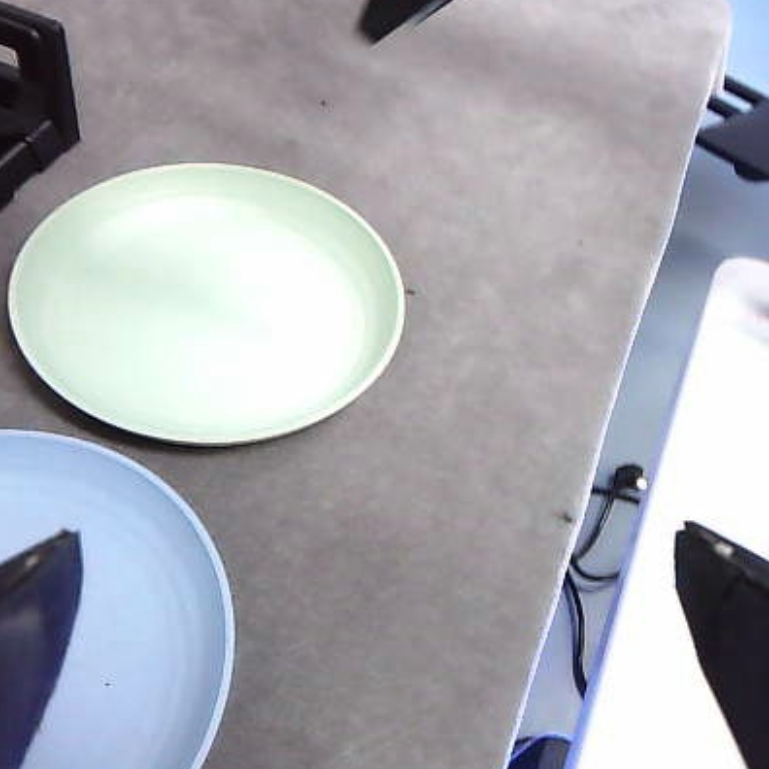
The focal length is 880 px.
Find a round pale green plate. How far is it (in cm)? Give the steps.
Pixel: (199, 303)
Edges: (10, 303), (402, 303)
Apparent size = 402 − 10 = 392 px
True size ≈ 20.2 cm
Distance = focal length × true size / apparent size = 880 × 20.2 / 392 = 45.3 cm
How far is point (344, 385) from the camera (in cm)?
45.7
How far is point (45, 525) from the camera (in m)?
0.380
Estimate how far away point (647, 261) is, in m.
0.554
